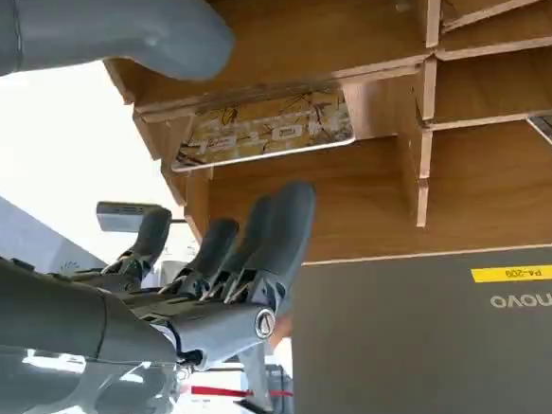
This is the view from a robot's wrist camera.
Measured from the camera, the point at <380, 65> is 14.0 cm away.
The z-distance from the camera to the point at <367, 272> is 35.3 cm.
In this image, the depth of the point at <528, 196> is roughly 19.0 cm.
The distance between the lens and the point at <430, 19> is 12.9 cm.
